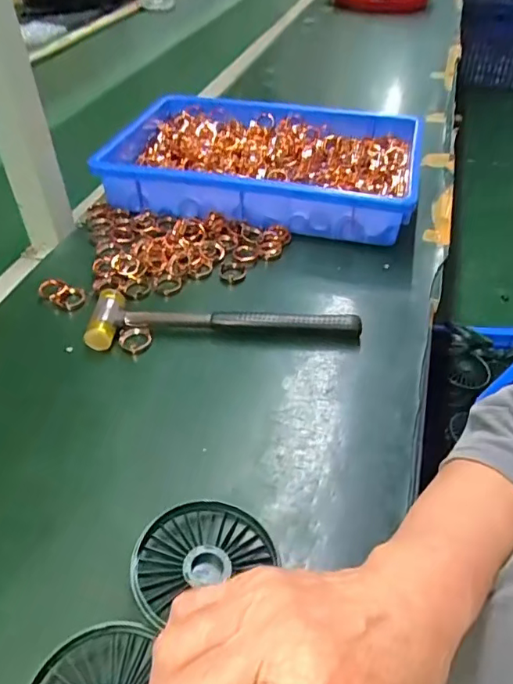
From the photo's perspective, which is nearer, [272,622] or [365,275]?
[272,622]

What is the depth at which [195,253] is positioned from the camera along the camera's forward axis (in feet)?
1.825

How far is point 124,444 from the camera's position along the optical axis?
403 mm

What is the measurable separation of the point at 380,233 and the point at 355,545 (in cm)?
34.6

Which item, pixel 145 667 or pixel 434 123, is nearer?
pixel 145 667

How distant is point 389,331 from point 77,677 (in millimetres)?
353

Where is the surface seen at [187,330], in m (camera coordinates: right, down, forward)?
(-0.062, -0.010, 0.478)

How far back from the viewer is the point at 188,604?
0.214 meters

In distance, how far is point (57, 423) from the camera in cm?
41.6

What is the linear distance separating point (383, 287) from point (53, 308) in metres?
0.325

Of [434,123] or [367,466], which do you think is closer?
[367,466]

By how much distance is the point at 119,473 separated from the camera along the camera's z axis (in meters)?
0.384

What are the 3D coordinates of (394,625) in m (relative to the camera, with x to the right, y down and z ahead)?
(0.052, 0.107, 0.202)

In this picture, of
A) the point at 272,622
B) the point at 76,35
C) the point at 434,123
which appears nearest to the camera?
the point at 272,622

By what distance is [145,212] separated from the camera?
0.608 metres

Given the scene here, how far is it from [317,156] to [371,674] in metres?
0.623

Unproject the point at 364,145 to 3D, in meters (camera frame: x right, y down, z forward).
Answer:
(0.141, -0.255, 0.694)

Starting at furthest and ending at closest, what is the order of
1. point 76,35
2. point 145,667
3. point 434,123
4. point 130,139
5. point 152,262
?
point 76,35, point 434,123, point 130,139, point 152,262, point 145,667

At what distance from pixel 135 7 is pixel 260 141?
0.854 m

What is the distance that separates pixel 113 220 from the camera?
60.3 cm

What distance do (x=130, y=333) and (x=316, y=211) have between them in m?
0.238

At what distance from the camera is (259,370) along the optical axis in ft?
1.482

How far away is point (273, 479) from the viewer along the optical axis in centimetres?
37.9
